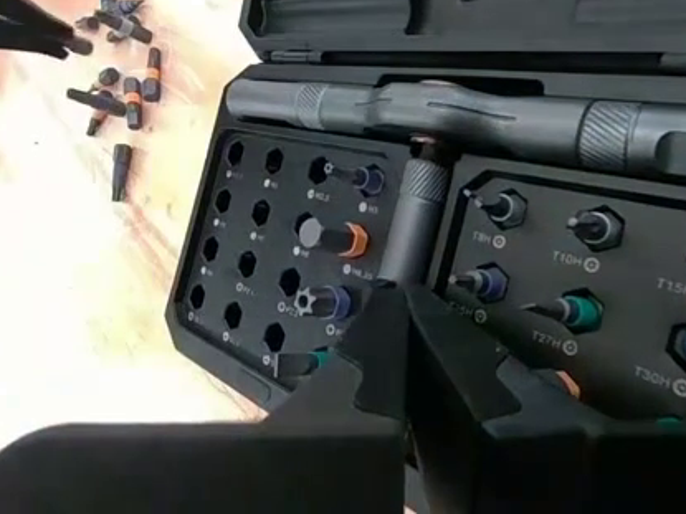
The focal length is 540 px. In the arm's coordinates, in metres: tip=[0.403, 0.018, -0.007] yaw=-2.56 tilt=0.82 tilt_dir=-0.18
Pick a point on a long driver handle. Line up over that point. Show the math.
Long driver handle: at (581, 128)
Going straight down, the gripper lands at: (434, 309)
Offset right in the picture ≈ 0.033 m
Offset up in the picture ≈ 0.033 m
Picture right, in the arm's axes = (cos(yaw), sin(yaw)) = (cos(-2.56), sin(-2.56)) = (-0.836, -0.549)
Picture up, in the arm's axes = (-sin(yaw), cos(yaw)) = (0.549, -0.836)
Move = offset right × picture right + offset up × picture up = 0.033 × (-0.836, -0.549) + 0.033 × (0.549, -0.836) = (-0.009, -0.046) m
Target = tip + move = (0.403, 0.018) + (-0.009, -0.046) = (0.394, -0.028) m
Length of the move = √((-0.009)² + (-0.046)²) = 0.047 m
Lined up to begin with (within 0.02 m)? 0.047 ≥ 0.02, so no
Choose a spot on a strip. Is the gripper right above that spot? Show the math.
Strip: at (417, 257)
Going straight down, the gripper lands at: (434, 309)
Offset right in the picture ≈ -0.002 m
Offset up in the picture ≈ 0.011 m
Picture right, in the arm's axes = (cos(yaw), sin(yaw)) = (cos(-2.56), sin(-2.56)) = (-0.836, -0.549)
Picture up, in the arm's axes = (-sin(yaw), cos(yaw)) = (0.549, -0.836)
Move = offset right × picture right + offset up × picture up = -0.002 × (-0.836, -0.549) + 0.011 × (0.549, -0.836) = (0.008, -0.008) m
Target = tip + move = (0.403, 0.018) + (0.008, -0.008) = (0.411, 0.010) m
Length of the move = √(0.008² + (-0.008)²) = 0.011 m
Lined up (within 0.02 m)? 0.011 < 0.02, so yes
